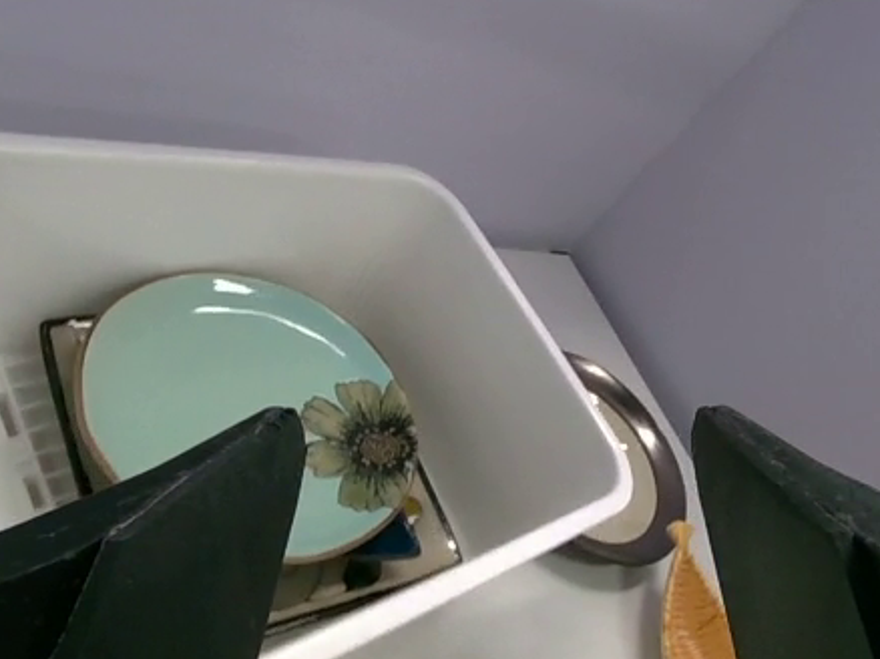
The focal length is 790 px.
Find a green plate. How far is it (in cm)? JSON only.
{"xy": [193, 352], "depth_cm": 45.0}
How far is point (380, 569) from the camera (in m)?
0.465
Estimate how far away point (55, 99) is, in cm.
49.9
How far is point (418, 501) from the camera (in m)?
0.521
